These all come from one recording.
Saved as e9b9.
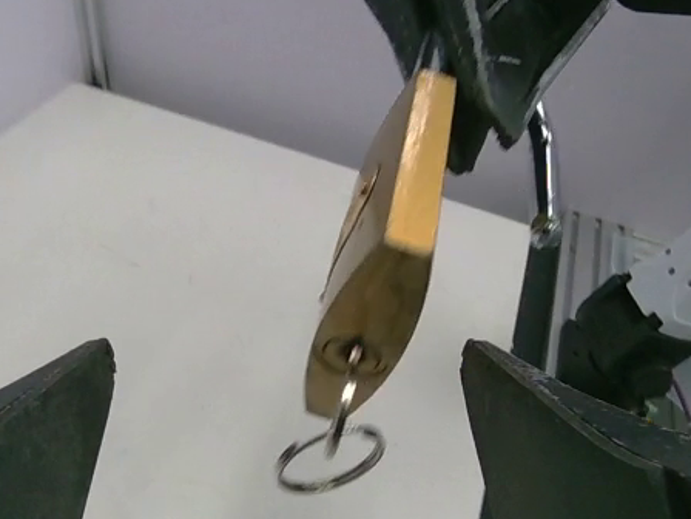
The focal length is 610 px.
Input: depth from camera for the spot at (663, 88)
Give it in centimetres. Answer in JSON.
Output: {"answer_cm": 71.1}
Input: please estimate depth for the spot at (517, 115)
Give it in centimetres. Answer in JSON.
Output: {"answer_cm": 14.9}
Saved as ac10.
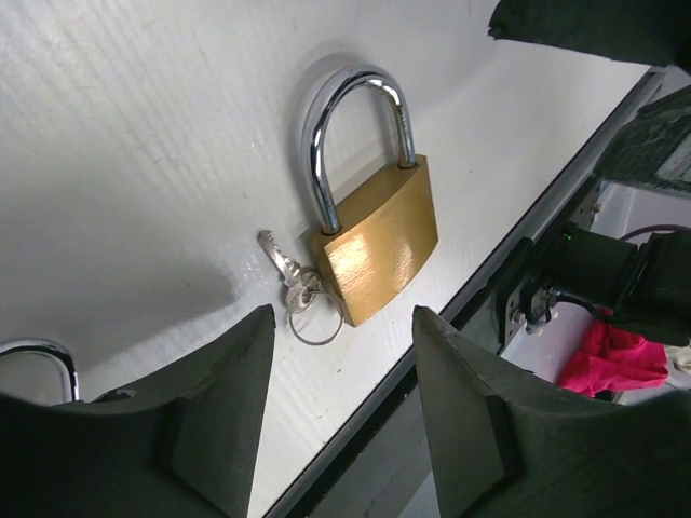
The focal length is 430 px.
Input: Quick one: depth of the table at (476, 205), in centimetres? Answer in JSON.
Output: {"answer_cm": 26.3}
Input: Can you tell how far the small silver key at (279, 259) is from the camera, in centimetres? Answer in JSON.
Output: {"answer_cm": 15.7}
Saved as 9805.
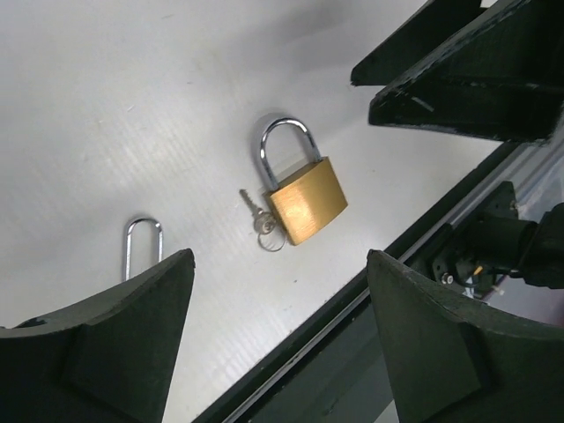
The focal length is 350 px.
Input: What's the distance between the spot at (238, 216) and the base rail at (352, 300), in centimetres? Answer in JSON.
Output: {"answer_cm": 16.1}
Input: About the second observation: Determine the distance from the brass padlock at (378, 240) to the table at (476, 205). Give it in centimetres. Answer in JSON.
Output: {"answer_cm": 11.6}
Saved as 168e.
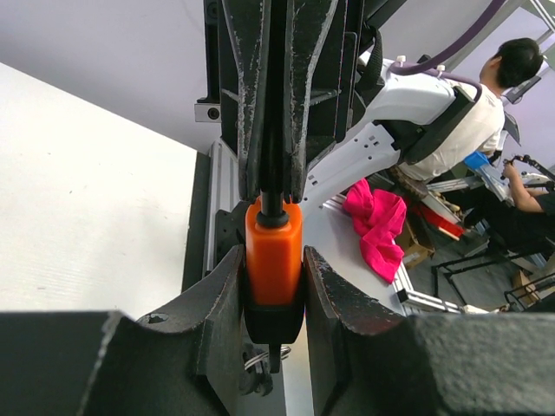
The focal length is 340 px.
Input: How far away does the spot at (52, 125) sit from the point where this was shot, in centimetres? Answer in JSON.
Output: {"answer_cm": 53.3}
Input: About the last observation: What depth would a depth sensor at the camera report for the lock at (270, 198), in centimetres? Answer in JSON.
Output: {"answer_cm": 10.8}
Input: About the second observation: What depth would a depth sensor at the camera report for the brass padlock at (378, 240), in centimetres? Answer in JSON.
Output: {"answer_cm": 17.3}
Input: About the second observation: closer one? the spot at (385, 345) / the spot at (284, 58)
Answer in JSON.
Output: {"answer": "spot at (284, 58)"}
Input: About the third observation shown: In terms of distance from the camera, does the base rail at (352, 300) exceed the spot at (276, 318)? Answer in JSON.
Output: {"answer": true}
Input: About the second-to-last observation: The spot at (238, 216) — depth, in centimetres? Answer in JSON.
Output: {"answer_cm": 27.1}
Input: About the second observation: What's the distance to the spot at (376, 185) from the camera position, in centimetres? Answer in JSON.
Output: {"answer_cm": 17.6}
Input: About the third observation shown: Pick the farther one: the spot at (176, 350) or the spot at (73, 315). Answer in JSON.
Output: {"answer": "spot at (176, 350)"}
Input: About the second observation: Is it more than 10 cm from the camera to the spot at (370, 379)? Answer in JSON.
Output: {"answer": true}
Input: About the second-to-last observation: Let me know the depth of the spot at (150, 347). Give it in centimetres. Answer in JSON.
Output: {"answer_cm": 10.2}
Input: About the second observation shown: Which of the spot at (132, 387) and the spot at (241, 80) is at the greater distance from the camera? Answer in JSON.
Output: {"answer": "spot at (241, 80)"}
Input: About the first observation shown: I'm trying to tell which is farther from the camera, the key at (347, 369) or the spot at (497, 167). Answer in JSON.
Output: {"answer": "spot at (497, 167)"}
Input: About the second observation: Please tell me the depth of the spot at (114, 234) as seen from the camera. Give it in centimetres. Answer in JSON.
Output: {"answer_cm": 11.1}
